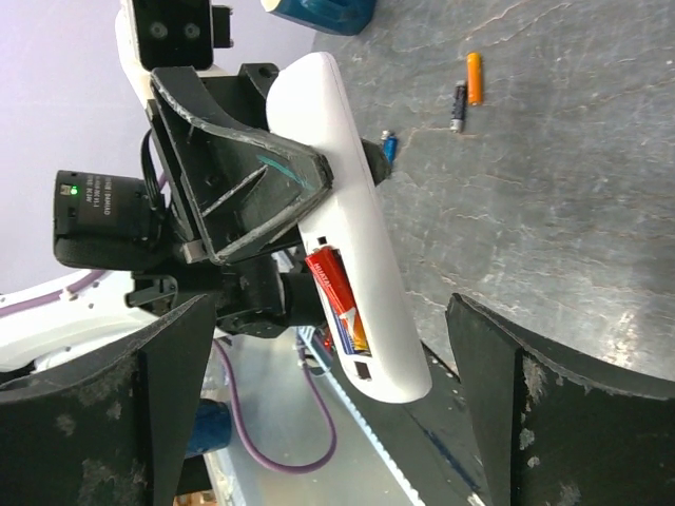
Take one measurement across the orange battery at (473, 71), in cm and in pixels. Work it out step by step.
Physical span ≈ 4.4 cm
Edge pixels: (473, 53), (475, 104)
Apparent span = √((475 - 473)² + (104 - 53)²) = 51 px
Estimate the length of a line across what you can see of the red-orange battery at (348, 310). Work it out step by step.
Physical span ≈ 4.3 cm
Edge pixels: (316, 250), (368, 348)
Apparent span = √((368 - 316)² + (348 - 250)²) = 111 px
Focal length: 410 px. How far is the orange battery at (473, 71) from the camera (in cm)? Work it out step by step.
Depth = focal length × physical span / apparent span = 410 × 4.4 / 51 = 35.4 cm
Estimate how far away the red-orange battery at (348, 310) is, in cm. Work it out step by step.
Depth = focal length × physical span / apparent span = 410 × 4.3 / 111 = 15.9 cm
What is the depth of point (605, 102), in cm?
25.8
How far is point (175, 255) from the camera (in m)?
0.294
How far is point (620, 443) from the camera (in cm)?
6.1
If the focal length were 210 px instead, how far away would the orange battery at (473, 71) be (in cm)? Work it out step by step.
Depth = focal length × physical span / apparent span = 210 × 4.4 / 51 = 18.1 cm
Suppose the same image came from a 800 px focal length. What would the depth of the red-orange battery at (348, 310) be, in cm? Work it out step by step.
Depth = focal length × physical span / apparent span = 800 × 4.3 / 111 = 31.0 cm
